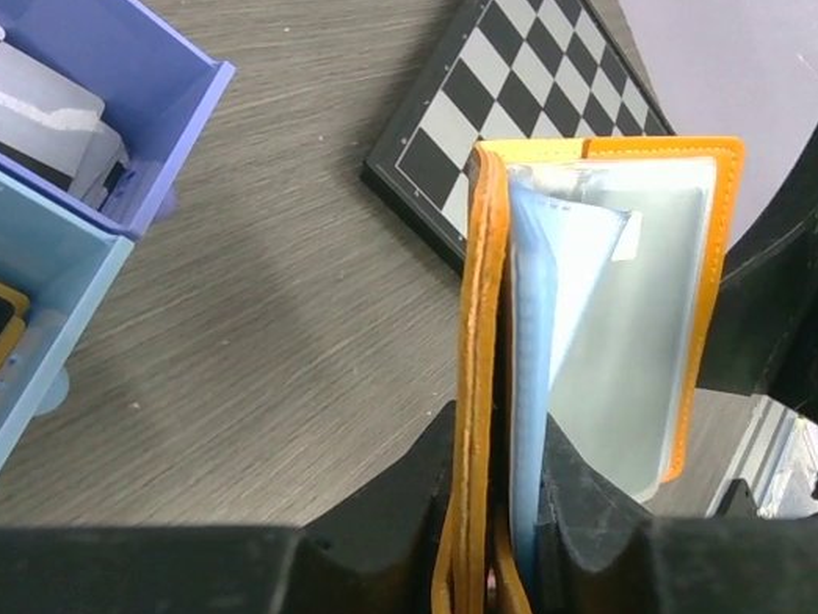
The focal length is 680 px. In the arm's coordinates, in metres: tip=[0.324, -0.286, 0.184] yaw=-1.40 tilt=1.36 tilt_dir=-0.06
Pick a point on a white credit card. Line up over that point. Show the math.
White credit card: pixel (19, 105)
Going straight down, the gripper lands at: (174, 495)
Gap right in the image ≈ -0.085 m
Gap up in the image ≈ 0.116 m
Image right, in the arm's axes = (cos(yaw), sin(yaw)) = (cos(-1.40), sin(-1.40)) = (0.170, -0.985)
Image up, in the arm's axes = (-sin(yaw), cos(yaw)) = (0.985, 0.170)
Move = gap right · image right + gap up · image up = -0.085 · (0.170, -0.985) + 0.116 · (0.985, 0.170) = (0.100, 0.103) m
Goal = tip + move = (0.324, -0.286) + (0.100, 0.103) = (0.424, -0.183) m
Distance to move = √(0.100² + 0.103²) = 0.144 m
Lined up before the move (within 0.02 m)? 0.144 ≥ 0.02, so no
